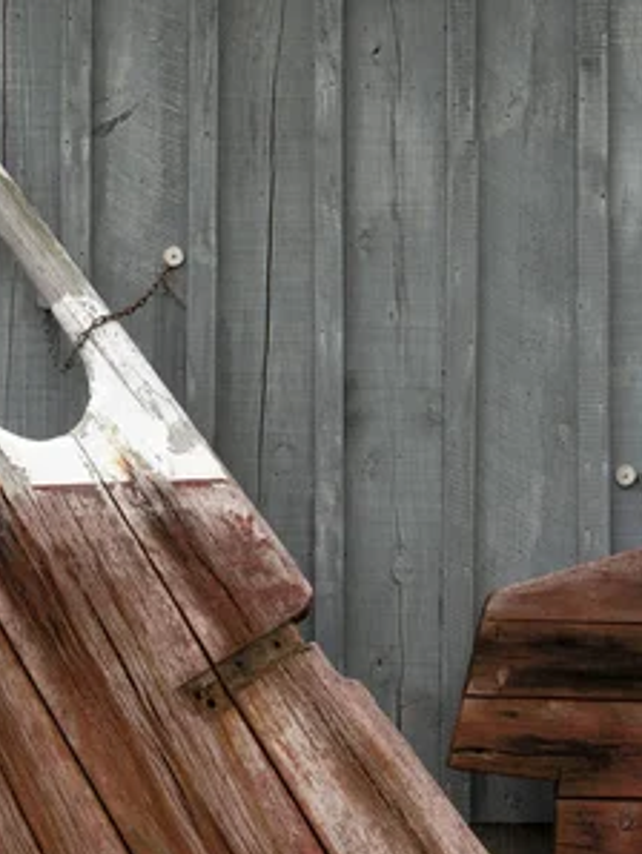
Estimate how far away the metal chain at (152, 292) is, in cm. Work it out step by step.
Edge pixels: (63, 370), (184, 251)
Physical size: about 42.0 cm
Apparent size = sqrt((184 - 63)^2 + (370 - 251)^2) = 170 px
Focal length: about 2080 px
Distance from the camera = focal length * physical size / apparent size = 2080 * 42.0 / 170 = 513.9 cm
